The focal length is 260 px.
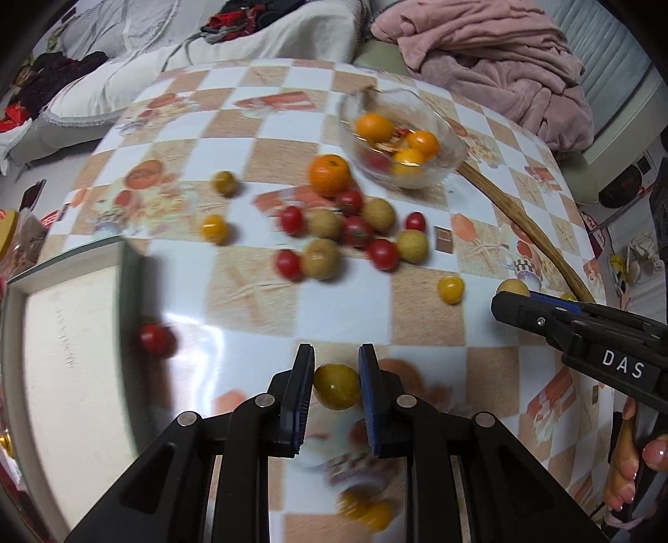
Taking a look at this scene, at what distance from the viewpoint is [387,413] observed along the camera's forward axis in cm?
7.2

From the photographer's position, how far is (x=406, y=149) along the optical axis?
202 millimetres

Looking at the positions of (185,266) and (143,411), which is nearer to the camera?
(143,411)

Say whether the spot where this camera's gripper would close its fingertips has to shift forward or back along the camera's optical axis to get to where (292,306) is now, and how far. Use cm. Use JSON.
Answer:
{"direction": "forward", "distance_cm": 4.3}

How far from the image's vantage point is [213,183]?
182 mm

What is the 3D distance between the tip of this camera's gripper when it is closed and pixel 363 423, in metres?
0.063

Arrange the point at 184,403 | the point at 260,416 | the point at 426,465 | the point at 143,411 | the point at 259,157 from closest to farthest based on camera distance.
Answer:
the point at 426,465 → the point at 260,416 → the point at 143,411 → the point at 184,403 → the point at 259,157

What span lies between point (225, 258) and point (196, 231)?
0.124 feet

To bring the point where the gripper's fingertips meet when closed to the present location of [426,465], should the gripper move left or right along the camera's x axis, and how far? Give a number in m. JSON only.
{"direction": "right", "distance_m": 0.022}

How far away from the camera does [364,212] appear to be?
193 millimetres

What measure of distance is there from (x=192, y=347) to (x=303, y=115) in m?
0.264

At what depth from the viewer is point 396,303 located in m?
0.186

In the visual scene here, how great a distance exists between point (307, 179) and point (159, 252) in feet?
0.463

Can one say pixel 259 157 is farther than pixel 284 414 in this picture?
Yes

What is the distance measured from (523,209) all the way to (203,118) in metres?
0.413

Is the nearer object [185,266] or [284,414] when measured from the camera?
[284,414]

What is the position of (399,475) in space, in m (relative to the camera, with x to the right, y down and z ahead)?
(0.044, 0.134, 0.141)

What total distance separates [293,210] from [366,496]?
0.210 meters

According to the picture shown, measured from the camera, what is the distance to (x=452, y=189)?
0.788 ft

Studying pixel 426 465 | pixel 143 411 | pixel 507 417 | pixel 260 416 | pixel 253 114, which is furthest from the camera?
pixel 253 114

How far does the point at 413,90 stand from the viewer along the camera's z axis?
0.301 metres

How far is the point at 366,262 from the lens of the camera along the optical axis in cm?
19.4

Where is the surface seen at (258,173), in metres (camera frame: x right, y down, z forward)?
(-0.070, -0.100, 0.209)

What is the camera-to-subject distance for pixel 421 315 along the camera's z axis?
18.5 cm

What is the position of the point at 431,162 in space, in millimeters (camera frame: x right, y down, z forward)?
(95, -124, 227)

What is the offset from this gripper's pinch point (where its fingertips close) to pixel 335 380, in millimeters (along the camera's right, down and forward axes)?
(0, 9, -18)

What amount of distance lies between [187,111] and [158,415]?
13.25 inches
